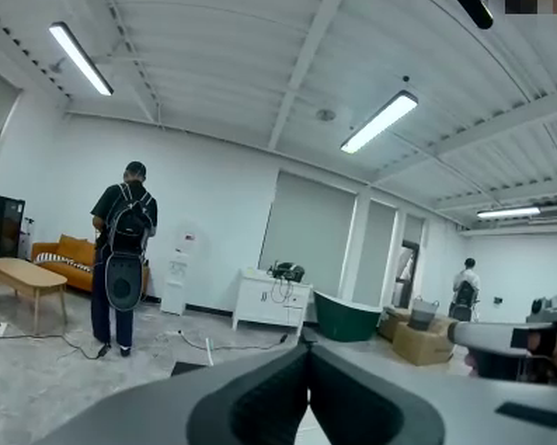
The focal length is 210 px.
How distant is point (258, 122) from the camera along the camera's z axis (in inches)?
116.03

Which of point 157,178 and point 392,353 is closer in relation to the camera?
point 392,353

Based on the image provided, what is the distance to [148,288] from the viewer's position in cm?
289.1

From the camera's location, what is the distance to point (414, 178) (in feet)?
10.633

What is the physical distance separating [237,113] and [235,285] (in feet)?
8.226

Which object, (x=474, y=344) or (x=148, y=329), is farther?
(x=148, y=329)

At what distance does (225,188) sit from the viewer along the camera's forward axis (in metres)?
3.288

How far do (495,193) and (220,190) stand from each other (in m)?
4.512

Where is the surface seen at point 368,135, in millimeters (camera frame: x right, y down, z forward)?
(923, -937, 2043)

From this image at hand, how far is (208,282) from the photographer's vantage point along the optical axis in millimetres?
3088

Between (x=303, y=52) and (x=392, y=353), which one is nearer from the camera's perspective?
(x=303, y=52)

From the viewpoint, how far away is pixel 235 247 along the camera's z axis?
323.3 cm

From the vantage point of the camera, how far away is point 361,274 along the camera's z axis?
3646 millimetres

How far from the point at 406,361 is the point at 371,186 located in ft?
9.478

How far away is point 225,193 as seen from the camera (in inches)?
129.33

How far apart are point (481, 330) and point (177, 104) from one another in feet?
11.924

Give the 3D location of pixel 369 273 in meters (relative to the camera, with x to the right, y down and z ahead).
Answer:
(1.720, 0.949, 3.688)
